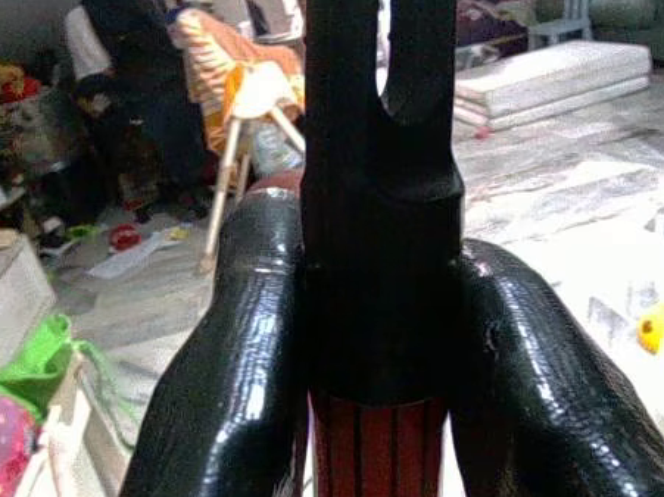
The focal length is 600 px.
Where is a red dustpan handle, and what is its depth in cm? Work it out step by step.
Pixel: (374, 484)
Edges: (317, 484), (439, 484)
Size in the image = 439 − 317 = 122 px
True size ≈ 1.9 cm
Depth = focal length × true size / size in the image = 600 × 1.9 / 122 = 9.3 cm
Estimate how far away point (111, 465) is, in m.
0.978
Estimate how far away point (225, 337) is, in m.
0.066
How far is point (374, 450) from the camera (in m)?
0.087
